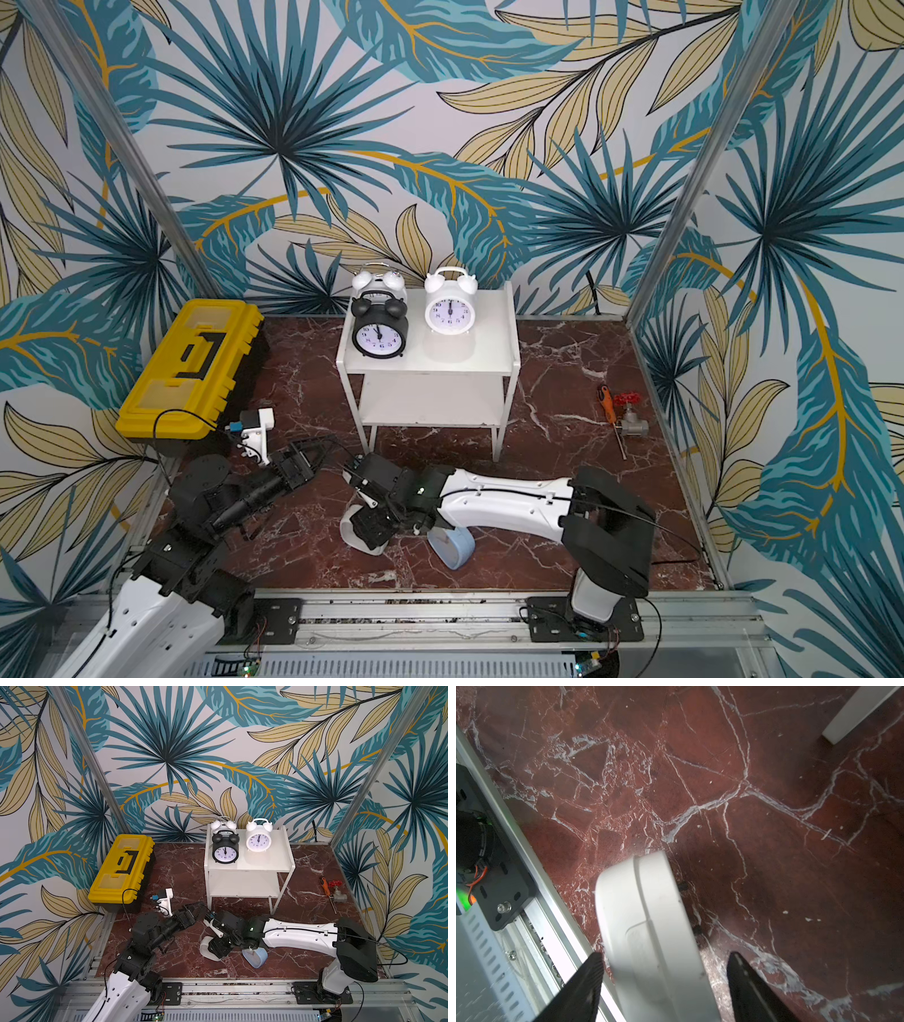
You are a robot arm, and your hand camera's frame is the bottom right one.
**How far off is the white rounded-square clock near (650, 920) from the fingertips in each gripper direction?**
0.6 cm left, 2.6 cm up, 0.1 cm back

